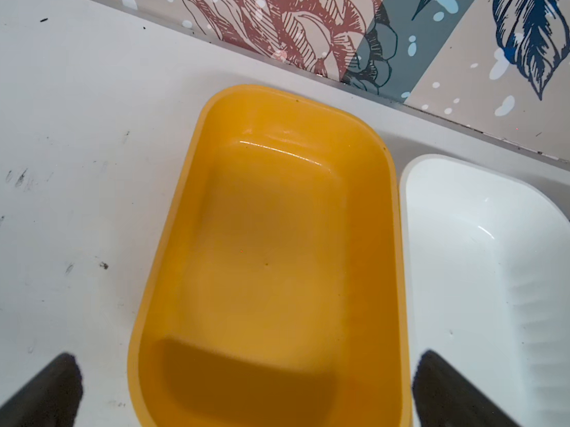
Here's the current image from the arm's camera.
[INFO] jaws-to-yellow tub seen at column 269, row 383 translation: right 19 millimeters, down 149 millimeters and forward 94 millimeters
